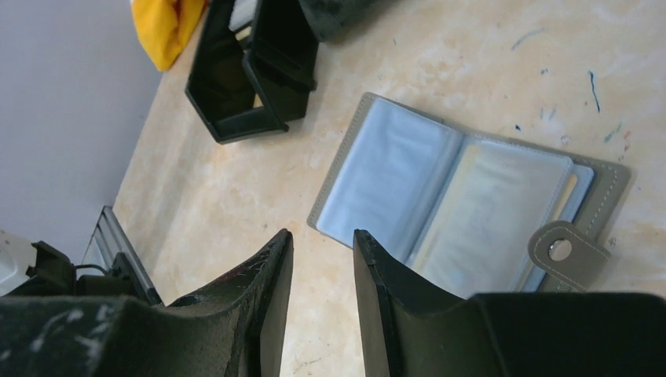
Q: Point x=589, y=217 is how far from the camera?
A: around 16.4 centimeters
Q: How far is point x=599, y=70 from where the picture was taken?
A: around 17.7 centimeters
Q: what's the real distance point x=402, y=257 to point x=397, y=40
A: around 17.8 centimeters
